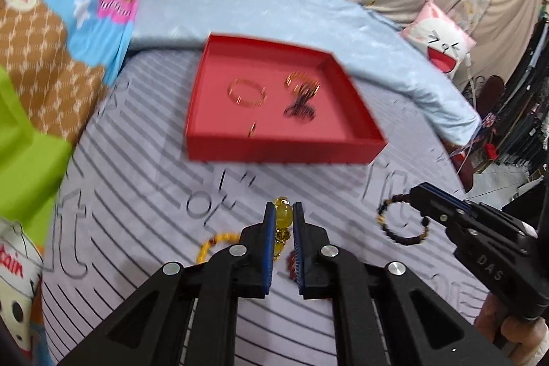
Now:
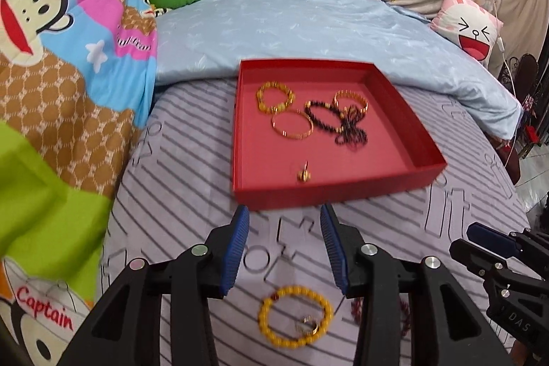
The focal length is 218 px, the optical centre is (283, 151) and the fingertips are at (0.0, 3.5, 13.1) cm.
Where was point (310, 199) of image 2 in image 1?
[254, 155]
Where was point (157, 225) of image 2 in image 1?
[113, 170]
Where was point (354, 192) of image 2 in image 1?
[296, 155]
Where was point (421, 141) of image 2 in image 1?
[365, 122]
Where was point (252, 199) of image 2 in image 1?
[201, 147]
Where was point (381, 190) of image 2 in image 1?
[322, 158]
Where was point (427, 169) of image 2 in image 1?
[367, 143]
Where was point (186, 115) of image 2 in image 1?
[152, 76]
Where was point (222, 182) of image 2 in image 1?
[176, 134]
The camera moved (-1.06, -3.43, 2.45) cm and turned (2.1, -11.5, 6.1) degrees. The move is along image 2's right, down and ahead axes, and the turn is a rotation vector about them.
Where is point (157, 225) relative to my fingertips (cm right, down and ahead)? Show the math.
Same point in image 1: (113, 170)
Lens distortion: too large to triangulate
Depth ≈ 19.4 cm
Right of the camera ≈ -13.3 cm
Down from the camera ≈ 7.8 cm
Offset = (right, down, depth) - fingertips = (-13.3, 7.8, 19.4) - (0.0, 3.5, 13.1) = (-13.3, 4.3, 6.3) cm
Between the fingers? no
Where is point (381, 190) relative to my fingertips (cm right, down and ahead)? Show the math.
Same point in image 1: (322, 158)
Lens distortion: too large to triangulate
Depth ≈ 21.8 cm
Right of the camera ≈ 10.7 cm
Down from the camera ≈ 4.2 cm
Offset = (right, down, depth) - fingertips = (10.7, 4.2, 21.8) - (0.0, 3.5, 13.1) = (10.7, 0.7, 8.7) cm
Between the fingers? no
